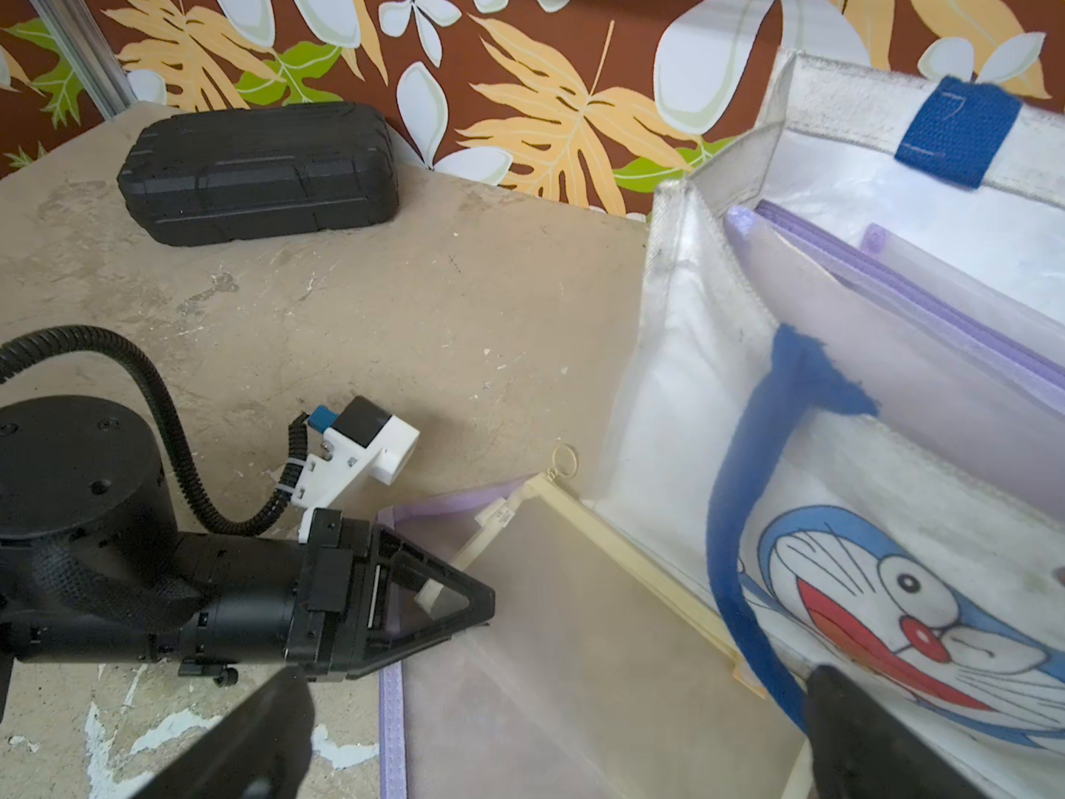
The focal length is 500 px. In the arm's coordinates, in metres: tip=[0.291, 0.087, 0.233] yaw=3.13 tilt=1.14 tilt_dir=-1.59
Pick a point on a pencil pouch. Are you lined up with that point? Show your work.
Pencil pouch: at (600, 587)
Going straight down, the gripper lands at: (548, 788)
Offset right in the picture: about 0.033 m
Offset up in the picture: about 0.100 m
Picture right, in the arm's axes = (cos(yaw), sin(yaw)) = (cos(3.13), sin(3.13)) = (-1.000, 0.012)
Picture up, in the arm's axes = (-sin(yaw), cos(yaw)) = (-0.012, -1.000)
Move = offset right * picture right + offset up * picture up = 0.033 * (-1.000, 0.012) + 0.100 * (-0.012, -1.000) = (-0.034, -0.100) m
Target = tip + move = (0.291, 0.087) + (-0.034, -0.100) = (0.257, -0.013) m
Distance to move = sqrt((-0.034)^2 + (-0.100)^2) = 0.106 m
Lined up (within 0.02 m)? 0.106 >= 0.02, so no
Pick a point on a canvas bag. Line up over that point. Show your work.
Canvas bag: at (679, 399)
Going straight down, the gripper lands at: (548, 788)
Offset right in the picture: about 0.055 m
Offset up in the picture: about 0.124 m
Picture right, in the arm's axes = (cos(yaw), sin(yaw)) = (cos(3.13), sin(3.13)) = (-1.000, 0.012)
Picture up, in the arm's axes = (-sin(yaw), cos(yaw)) = (-0.012, -1.000)
Move = offset right * picture right + offset up * picture up = 0.055 * (-1.000, 0.012) + 0.124 * (-0.012, -1.000) = (-0.056, -0.123) m
Target = tip + move = (0.291, 0.087) + (-0.056, -0.123) = (0.235, -0.036) m
Distance to move = sqrt((-0.056)^2 + (-0.123)^2) = 0.135 m
Lined up before moving (within 0.02 m)? 0.135 >= 0.02, so no
